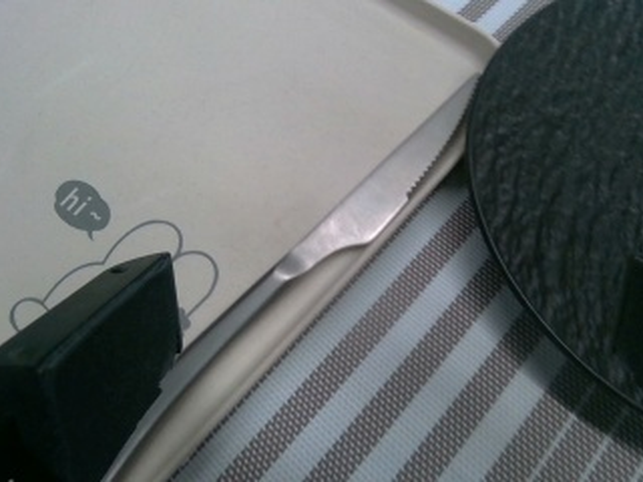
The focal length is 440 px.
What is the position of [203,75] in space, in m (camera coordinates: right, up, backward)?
(-0.059, 0.084, -0.224)

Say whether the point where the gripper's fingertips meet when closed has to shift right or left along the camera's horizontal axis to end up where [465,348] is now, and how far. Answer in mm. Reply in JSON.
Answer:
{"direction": "right", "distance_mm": 38}

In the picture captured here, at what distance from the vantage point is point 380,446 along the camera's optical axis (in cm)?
15.4

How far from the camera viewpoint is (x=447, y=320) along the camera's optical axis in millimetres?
167

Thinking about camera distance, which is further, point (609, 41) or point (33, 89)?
point (33, 89)

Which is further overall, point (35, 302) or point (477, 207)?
point (35, 302)

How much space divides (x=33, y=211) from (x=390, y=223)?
15.9 centimetres

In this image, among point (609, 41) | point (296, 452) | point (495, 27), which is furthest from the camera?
point (495, 27)

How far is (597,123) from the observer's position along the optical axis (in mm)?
177

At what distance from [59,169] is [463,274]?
18.8 cm

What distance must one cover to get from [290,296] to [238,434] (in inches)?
2.12

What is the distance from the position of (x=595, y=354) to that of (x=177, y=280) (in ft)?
0.518

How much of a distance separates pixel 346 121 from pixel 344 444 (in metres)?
0.139

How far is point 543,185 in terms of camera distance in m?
0.166

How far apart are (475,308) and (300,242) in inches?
2.95

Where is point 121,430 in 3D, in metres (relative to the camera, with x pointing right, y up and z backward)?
(-0.032, -0.031, -0.073)

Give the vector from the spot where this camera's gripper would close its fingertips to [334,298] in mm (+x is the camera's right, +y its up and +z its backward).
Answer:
(-12, -16, -63)

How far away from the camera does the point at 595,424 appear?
14.8 cm

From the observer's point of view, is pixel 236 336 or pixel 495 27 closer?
pixel 236 336

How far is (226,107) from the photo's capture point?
0.216m

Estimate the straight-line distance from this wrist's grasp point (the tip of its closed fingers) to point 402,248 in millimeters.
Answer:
71

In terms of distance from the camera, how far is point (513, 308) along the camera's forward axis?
0.166m

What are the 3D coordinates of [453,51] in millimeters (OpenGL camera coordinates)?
(66, 95, -212)

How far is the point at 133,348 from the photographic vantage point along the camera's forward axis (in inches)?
3.01

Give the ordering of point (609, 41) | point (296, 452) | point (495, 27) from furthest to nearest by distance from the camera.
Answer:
point (495, 27), point (609, 41), point (296, 452)

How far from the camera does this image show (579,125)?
177 millimetres

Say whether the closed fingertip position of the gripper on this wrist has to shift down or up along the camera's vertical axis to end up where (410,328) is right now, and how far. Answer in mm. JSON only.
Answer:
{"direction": "down", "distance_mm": 28}
